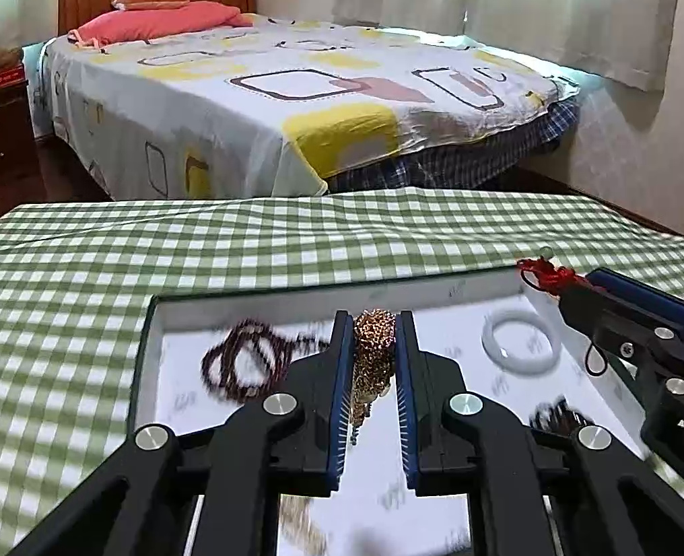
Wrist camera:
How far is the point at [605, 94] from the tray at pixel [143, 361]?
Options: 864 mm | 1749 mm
1749 mm

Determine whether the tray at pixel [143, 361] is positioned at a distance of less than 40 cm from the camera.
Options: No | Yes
Yes

